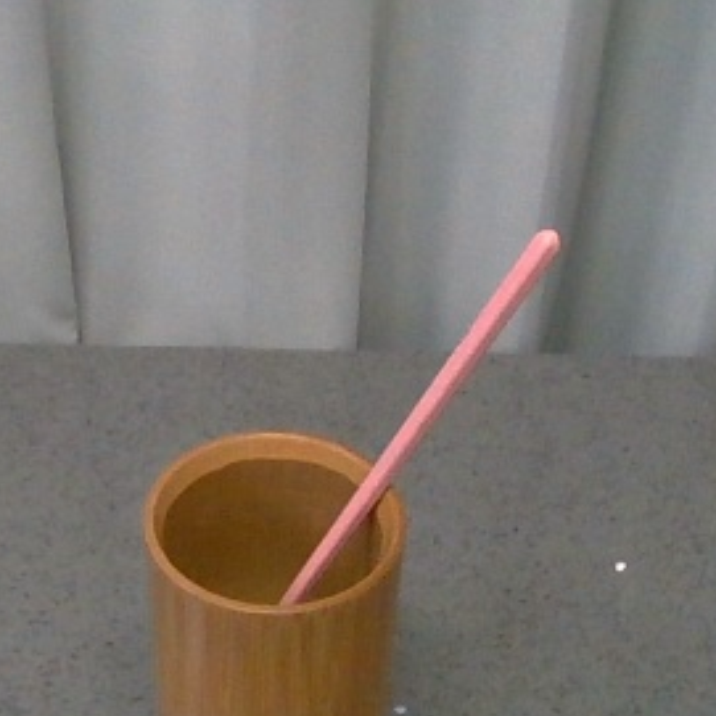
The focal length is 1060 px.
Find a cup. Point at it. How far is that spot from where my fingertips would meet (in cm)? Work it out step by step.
Where the fingertips would meet: at (306, 542), depth ≈ 10.0 cm
Cup: at (270, 690), depth ≈ 31.1 cm
Ahead = object depth - fingertip depth = 31.1 - 10.0 = 21.1 cm
Right of the fingertips ≈ 0.6 cm
Down from the fingertips ≈ 9.1 cm
Straight-line distance = √(ahead² + right² + down²) = √(21.1² + 0.6² + 9.1²) = 23.0 cm
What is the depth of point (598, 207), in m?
0.643
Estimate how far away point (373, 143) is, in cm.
60.4
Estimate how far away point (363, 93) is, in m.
0.571
